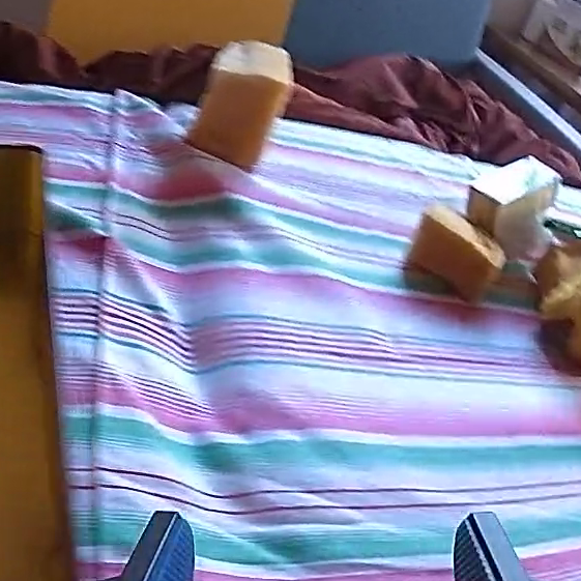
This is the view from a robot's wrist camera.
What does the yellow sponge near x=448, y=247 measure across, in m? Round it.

0.04 m

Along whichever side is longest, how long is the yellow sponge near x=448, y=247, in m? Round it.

About 0.06 m, I think.

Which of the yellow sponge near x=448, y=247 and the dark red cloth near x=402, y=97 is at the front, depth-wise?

The yellow sponge sits closer.

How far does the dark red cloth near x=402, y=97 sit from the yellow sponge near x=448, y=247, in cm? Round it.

Around 38 cm.

